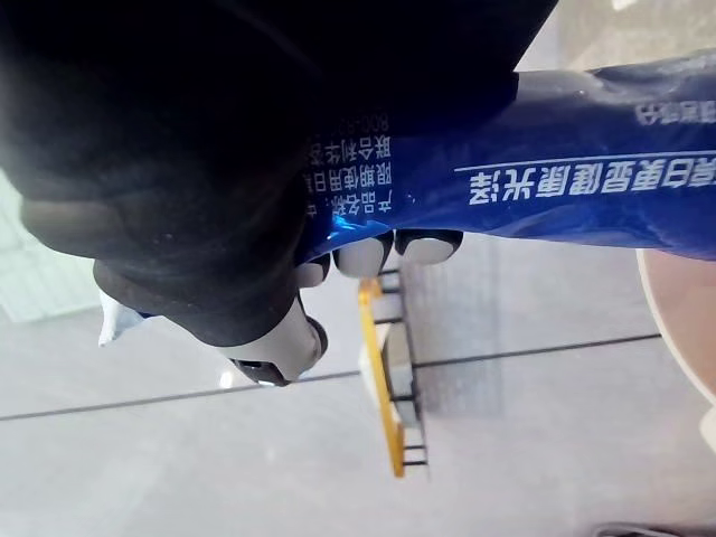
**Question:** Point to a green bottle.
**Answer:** The camera can't see the green bottle from here.

**Question:** Roughly how far is point (554, 196) from the tube at (561, 191) in the actual scene, in cm?
**Answer:** about 0.2 cm

**Question:** From where this photo was taken, how far away is point (226, 294), in cm?
**Answer:** about 6.8 cm

